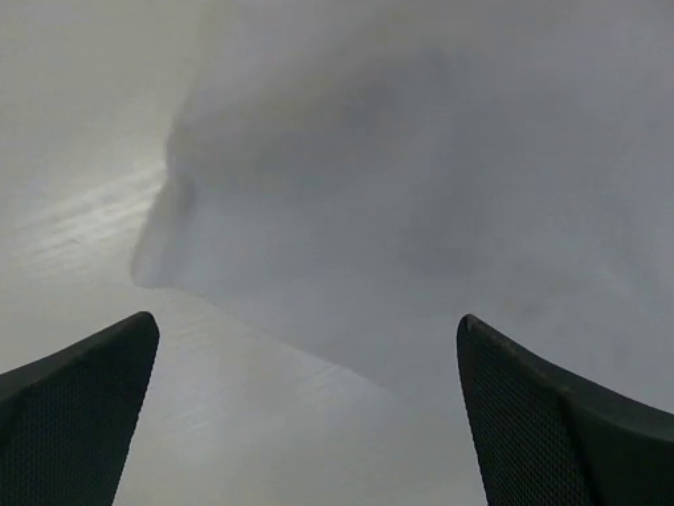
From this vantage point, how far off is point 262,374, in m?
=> 0.276 m
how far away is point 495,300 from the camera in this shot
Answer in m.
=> 0.277 m
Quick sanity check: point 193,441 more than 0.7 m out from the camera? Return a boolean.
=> False
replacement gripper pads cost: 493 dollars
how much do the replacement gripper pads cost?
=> 493 dollars
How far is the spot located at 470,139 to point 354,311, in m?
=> 0.103 m
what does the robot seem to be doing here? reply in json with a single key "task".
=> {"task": "reaching toward a thin pale sheet of cloth or paper lying on a surface, maybe to pick it up or move it"}
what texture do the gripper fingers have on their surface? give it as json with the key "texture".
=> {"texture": "fine grid of small bumps or dots"}
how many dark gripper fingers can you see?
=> two
